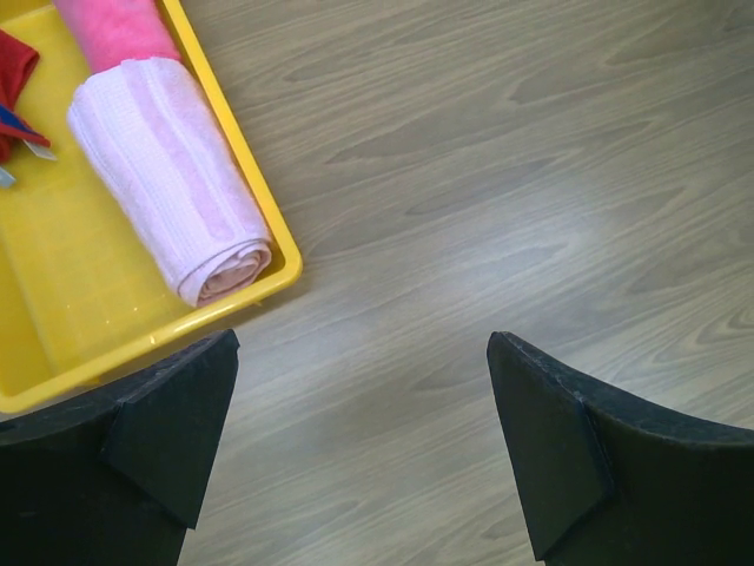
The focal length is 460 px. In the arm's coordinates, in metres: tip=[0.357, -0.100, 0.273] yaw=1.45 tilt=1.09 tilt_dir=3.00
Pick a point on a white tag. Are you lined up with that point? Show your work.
White tag: at (43, 152)
Going straight down, the gripper lands at: (364, 368)
Offset right in the picture ≈ -0.281 m
Offset up in the picture ≈ 0.185 m
Picture right, in the arm's axes = (cos(yaw), sin(yaw)) = (cos(1.45), sin(1.45)) = (0.121, 0.993)
Picture up, in the arm's axes = (-sin(yaw), cos(yaw)) = (-0.993, 0.121)
Move = offset right · picture right + offset up · picture up = -0.281 · (0.121, 0.993) + 0.185 · (-0.993, 0.121) = (-0.218, -0.257) m
Target = tip + move = (0.357, -0.100) + (-0.218, -0.257) = (0.139, -0.357) m
Distance to move = √((-0.218)² + (-0.257)²) = 0.337 m
Lined up (within 0.02 m)? 0.337 ≥ 0.02, so no
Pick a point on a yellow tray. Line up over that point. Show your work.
Yellow tray: at (90, 309)
Going straight down, the gripper lands at: (364, 368)
Offset right in the picture ≈ -0.237 m
Offset up in the picture ≈ 0.050 m
Picture right, in the arm's axes = (cos(yaw), sin(yaw)) = (cos(1.45), sin(1.45)) = (0.121, 0.993)
Picture up, in the arm's axes = (-sin(yaw), cos(yaw)) = (-0.993, 0.121)
Move = offset right · picture right + offset up · picture up = -0.237 · (0.121, 0.993) + 0.050 · (-0.993, 0.121) = (-0.078, -0.229) m
Target = tip + move = (0.357, -0.100) + (-0.078, -0.229) = (0.279, -0.329) m
Distance to move = √((-0.078)² + (-0.229)²) = 0.242 m
Already lined up (within 0.02 m)? 0.242 ≥ 0.02, so no
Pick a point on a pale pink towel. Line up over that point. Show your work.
Pale pink towel: at (143, 124)
Going straight down, the gripper lands at: (364, 368)
Offset right in the picture ≈ -0.163 m
Offset up in the picture ≈ 0.176 m
Picture right, in the arm's axes = (cos(yaw), sin(yaw)) = (cos(1.45), sin(1.45)) = (0.121, 0.993)
Picture up, in the arm's axes = (-sin(yaw), cos(yaw)) = (-0.993, 0.121)
Move = offset right · picture right + offset up · picture up = -0.163 · (0.121, 0.993) + 0.176 · (-0.993, 0.121) = (-0.194, -0.141) m
Target = tip + move = (0.357, -0.100) + (-0.194, -0.141) = (0.163, -0.241) m
Distance to move = √((-0.194)² + (-0.141)²) = 0.240 m
Already lined up (within 0.02 m)? 0.240 ≥ 0.02, so no
